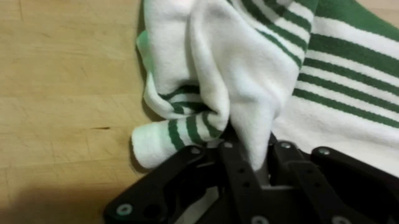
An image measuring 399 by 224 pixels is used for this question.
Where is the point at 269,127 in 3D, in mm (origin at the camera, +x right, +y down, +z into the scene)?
(42, 9, 141)

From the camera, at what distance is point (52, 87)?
0.494 ft

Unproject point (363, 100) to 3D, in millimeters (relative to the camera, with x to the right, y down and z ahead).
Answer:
(136, -11, 192)

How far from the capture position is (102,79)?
158 millimetres

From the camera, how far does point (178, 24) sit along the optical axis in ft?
0.484

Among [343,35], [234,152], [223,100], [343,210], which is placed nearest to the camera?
[343,210]

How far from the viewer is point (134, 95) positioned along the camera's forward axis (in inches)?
6.47

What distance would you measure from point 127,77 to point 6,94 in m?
0.074

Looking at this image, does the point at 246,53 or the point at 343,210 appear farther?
the point at 246,53

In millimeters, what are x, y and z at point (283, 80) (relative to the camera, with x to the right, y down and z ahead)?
(52, -20, 145)

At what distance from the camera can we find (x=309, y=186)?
88 millimetres

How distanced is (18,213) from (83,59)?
0.113 m

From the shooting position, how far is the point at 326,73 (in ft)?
0.614

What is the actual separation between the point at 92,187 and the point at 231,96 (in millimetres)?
119

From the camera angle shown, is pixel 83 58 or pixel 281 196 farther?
pixel 83 58

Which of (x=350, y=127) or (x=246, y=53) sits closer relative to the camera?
(x=246, y=53)

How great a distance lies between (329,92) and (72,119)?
0.197 m

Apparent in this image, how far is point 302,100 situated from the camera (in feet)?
0.606

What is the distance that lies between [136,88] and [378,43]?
19.7cm

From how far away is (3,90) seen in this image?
0.471 feet

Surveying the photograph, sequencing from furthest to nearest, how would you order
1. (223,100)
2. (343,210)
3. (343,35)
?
(343,35) > (223,100) > (343,210)

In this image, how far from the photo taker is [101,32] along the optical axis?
0.504 ft

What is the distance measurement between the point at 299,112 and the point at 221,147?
9.2 cm
